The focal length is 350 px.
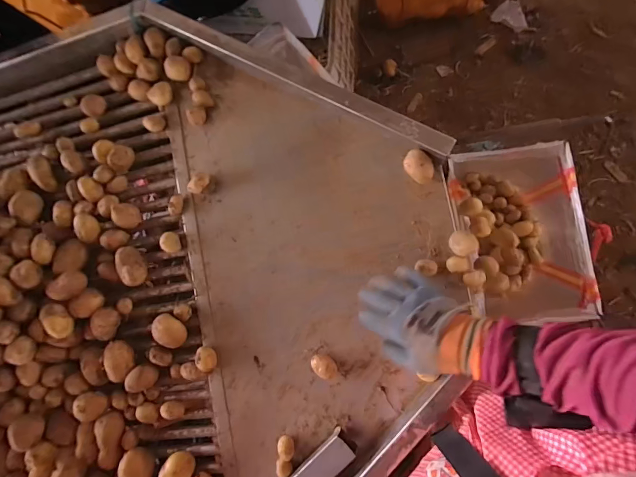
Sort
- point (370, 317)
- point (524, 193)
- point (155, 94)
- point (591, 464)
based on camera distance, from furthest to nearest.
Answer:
point (524, 193) → point (155, 94) → point (370, 317) → point (591, 464)

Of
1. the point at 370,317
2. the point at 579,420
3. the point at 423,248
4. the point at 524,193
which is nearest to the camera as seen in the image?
the point at 579,420

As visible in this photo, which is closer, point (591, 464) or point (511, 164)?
point (591, 464)

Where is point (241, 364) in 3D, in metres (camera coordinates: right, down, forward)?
(-0.128, 0.212, 0.594)

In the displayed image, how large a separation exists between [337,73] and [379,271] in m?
0.747

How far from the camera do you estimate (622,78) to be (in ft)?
3.353

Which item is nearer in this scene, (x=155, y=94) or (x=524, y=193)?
(x=155, y=94)

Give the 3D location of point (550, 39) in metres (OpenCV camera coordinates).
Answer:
(0.706, -0.604, 1.071)

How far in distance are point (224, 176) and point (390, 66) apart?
0.860m

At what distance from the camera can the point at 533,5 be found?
1075mm

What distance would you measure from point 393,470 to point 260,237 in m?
0.393

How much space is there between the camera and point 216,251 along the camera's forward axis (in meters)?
0.611

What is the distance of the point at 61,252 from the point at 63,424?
1.042 feet

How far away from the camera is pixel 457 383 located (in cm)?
47.4

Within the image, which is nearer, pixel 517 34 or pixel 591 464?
pixel 591 464

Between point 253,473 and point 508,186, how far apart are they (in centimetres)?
80.4

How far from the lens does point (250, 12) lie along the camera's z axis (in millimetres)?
817

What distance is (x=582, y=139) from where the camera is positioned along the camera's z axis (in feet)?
3.460

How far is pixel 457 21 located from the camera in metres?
1.140

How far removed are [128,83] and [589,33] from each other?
1.252 meters

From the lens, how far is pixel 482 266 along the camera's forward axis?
53.8cm

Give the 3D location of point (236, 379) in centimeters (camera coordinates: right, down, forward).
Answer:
(-13.7, 23.8, 59.5)

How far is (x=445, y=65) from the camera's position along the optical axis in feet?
3.788
